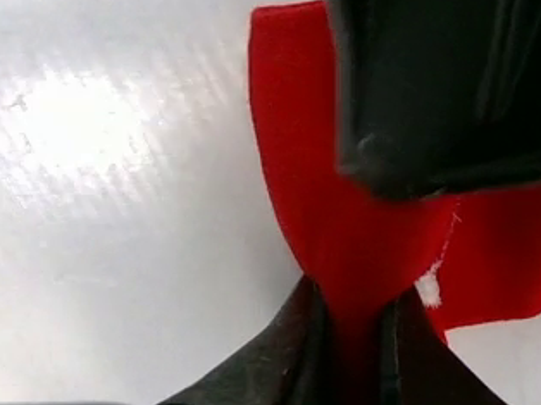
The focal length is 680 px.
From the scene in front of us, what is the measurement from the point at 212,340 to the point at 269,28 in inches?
2.81

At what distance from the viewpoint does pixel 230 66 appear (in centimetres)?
15.0

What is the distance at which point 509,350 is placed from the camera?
0.16m

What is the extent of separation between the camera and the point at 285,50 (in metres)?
0.13

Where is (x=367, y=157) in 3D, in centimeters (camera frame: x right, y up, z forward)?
(1.4, 0.7, 9.9)

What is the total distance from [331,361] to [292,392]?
0.01 meters

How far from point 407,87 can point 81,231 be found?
9.4 cm

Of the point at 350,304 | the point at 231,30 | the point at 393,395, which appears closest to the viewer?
the point at 393,395

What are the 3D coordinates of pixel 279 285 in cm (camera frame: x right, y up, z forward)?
(0.3, -1.9, 15.7)

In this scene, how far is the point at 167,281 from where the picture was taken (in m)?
0.16

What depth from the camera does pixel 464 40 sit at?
0.249 ft

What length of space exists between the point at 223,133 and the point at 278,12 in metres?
0.03

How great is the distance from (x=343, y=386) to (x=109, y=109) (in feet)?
0.27

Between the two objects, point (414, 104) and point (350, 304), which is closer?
point (414, 104)

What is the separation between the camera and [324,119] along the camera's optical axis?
0.13 meters

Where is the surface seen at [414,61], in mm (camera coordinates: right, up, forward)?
(18, 18, 83)

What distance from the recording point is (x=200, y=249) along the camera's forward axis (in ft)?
0.51

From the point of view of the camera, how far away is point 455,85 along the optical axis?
0.08m

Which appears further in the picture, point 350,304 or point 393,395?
point 350,304

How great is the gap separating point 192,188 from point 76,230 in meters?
0.03

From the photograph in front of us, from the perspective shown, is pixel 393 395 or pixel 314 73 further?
pixel 314 73

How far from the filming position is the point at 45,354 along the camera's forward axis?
0.528ft

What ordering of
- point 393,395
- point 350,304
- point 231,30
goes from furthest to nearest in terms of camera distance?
1. point 231,30
2. point 350,304
3. point 393,395
